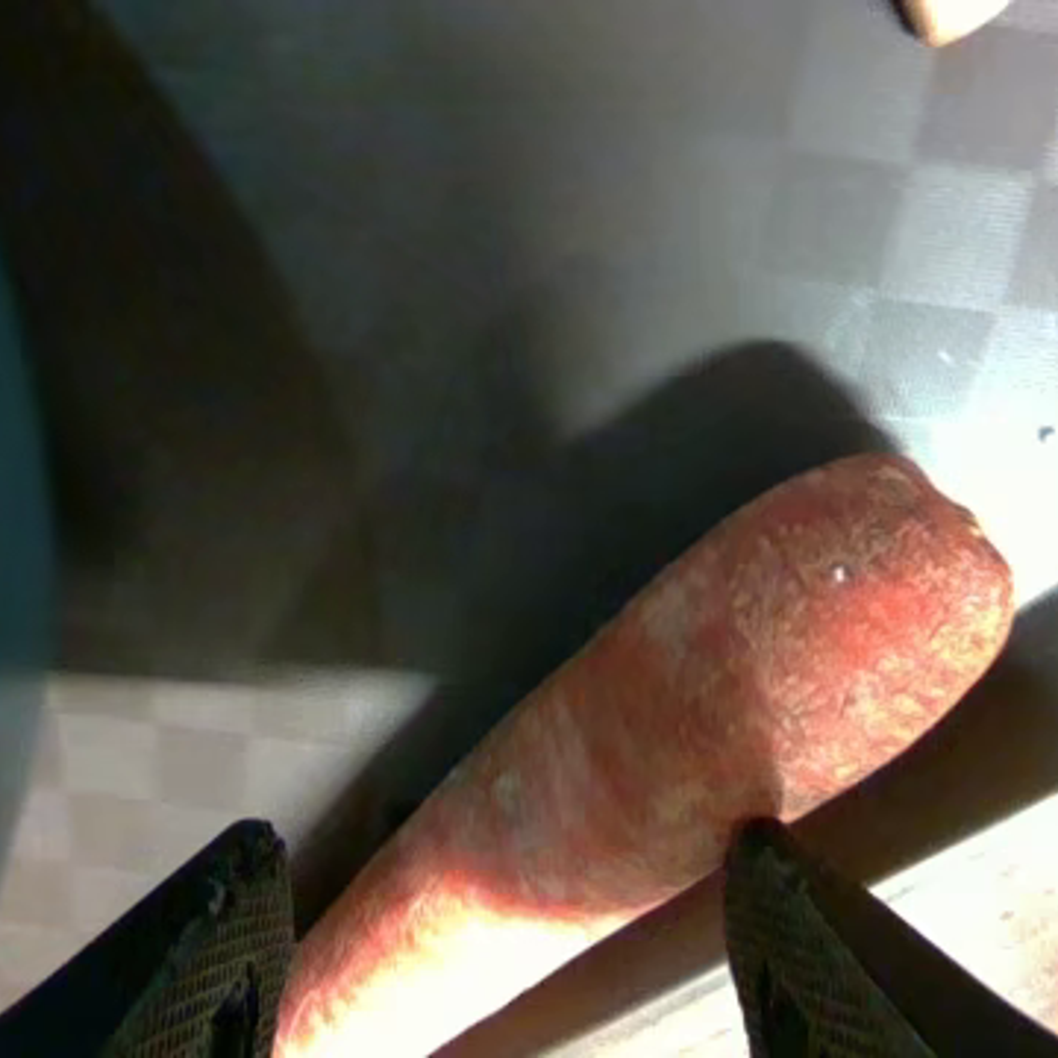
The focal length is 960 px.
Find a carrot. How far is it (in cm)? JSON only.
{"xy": [815, 633], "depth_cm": 8.6}
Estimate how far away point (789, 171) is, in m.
0.092
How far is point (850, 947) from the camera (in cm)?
6.7
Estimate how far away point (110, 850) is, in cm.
12.9
